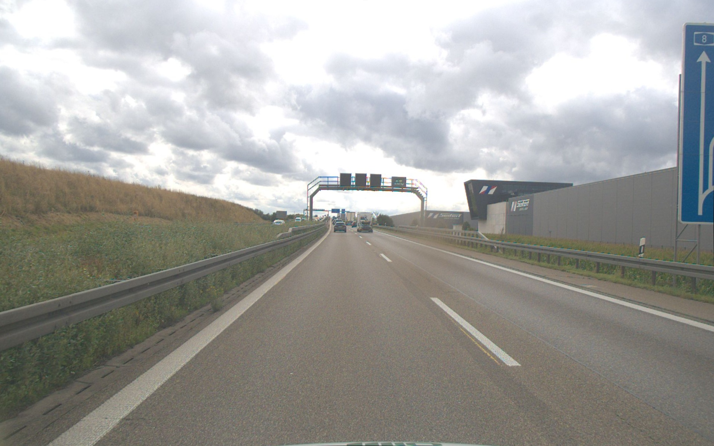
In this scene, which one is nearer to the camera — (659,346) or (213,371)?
(213,371)

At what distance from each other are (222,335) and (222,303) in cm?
223

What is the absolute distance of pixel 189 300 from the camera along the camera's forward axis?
1000 centimetres

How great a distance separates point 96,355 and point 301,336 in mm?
2815

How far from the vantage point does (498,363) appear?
6.76m

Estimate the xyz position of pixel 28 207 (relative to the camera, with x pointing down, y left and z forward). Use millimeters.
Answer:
(-843, 25263, 45328)

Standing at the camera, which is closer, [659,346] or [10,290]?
[10,290]

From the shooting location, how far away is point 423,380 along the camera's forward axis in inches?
234

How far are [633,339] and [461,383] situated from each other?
3.67 metres

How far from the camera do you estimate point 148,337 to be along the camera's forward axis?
7.80m

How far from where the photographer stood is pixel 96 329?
20.0ft

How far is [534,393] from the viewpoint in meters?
5.60

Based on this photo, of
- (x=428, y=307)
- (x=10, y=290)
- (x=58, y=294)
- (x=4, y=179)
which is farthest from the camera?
(x=4, y=179)

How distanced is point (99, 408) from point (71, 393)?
2.17 ft

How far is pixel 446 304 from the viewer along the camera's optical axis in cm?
1170

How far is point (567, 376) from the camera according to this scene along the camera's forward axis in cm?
622

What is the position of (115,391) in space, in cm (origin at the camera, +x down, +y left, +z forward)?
(150, 226, 548)

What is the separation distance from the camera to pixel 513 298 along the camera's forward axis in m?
13.0

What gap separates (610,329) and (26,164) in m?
56.3

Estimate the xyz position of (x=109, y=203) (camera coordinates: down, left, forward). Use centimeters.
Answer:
(-159, 2749, 6504)

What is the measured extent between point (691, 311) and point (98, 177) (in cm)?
7211

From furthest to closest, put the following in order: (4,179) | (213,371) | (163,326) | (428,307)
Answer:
1. (4,179)
2. (428,307)
3. (163,326)
4. (213,371)

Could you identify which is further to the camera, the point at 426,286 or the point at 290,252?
the point at 290,252
